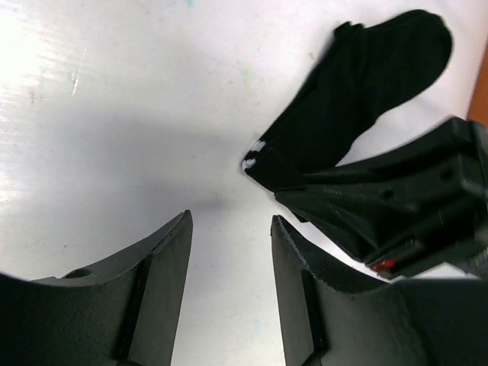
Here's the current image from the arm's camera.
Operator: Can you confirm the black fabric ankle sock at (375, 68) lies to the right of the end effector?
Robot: Yes.
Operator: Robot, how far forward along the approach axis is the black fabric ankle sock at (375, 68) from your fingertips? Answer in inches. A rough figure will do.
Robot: 7
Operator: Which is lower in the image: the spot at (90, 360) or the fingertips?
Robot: The spot at (90, 360).
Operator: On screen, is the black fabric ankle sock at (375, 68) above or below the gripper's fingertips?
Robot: Above.
